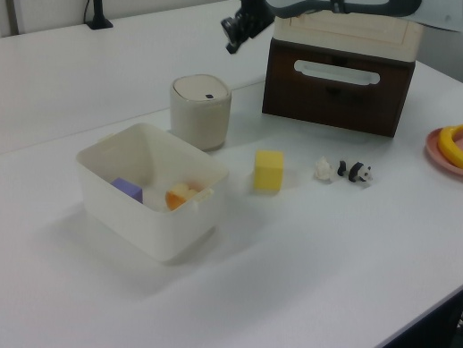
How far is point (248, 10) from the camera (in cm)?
99.4
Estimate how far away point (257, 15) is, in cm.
99.4
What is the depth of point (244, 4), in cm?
99.7
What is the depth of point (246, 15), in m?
1.01
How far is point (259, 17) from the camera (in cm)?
99.7
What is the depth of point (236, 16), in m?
1.01
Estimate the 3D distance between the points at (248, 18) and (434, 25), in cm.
39.0
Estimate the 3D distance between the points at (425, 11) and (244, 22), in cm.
40.0
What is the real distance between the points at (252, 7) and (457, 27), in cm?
39.4
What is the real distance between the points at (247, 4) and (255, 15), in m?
0.03
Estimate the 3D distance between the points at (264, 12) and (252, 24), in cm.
4.7
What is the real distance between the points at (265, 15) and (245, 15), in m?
0.04
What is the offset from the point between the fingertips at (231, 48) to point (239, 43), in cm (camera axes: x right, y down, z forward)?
1.7, -0.6, -2.8
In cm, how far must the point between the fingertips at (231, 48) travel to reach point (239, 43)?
3.4
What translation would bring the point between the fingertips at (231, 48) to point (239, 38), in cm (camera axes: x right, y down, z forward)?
1.5, -1.3, -5.0
